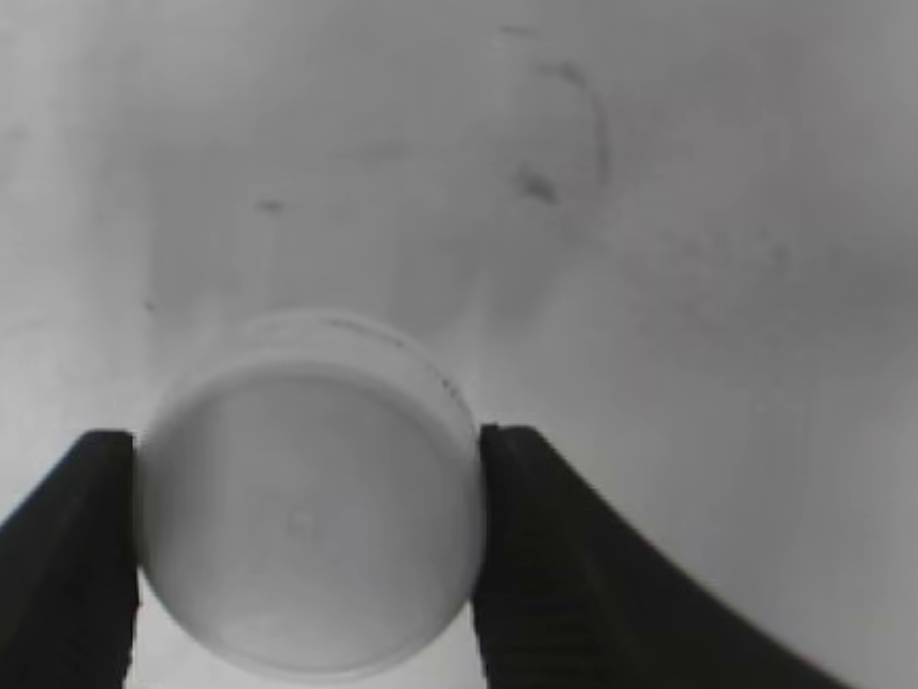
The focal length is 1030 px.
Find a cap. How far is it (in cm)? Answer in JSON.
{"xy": [306, 496], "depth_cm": 10.6}
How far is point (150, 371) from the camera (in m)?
0.146
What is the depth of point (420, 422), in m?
0.104
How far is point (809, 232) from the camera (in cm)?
13.3
